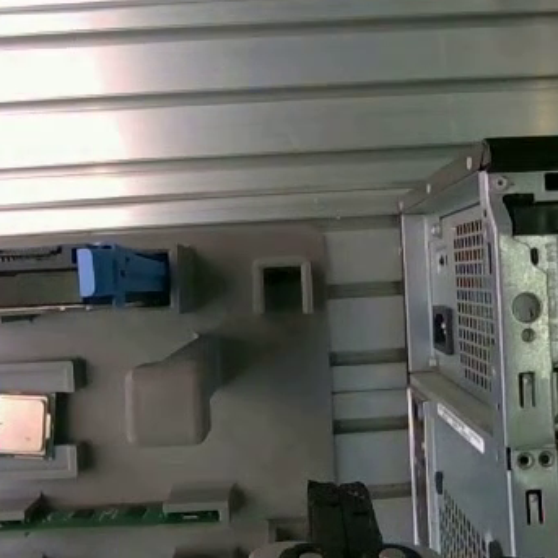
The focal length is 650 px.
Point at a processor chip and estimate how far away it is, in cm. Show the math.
Location: (20, 418)
Opposite edges: (20, 394), (20, 456)
Size in the image = 456 - 394 = 62 px
Actual size ~ 3.4 cm
Depth = focal length * actual size / size in the image = 650 * 3.4 / 62 = 35.6 cm
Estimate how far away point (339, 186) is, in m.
0.384
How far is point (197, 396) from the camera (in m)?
0.234
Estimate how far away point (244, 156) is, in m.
0.383
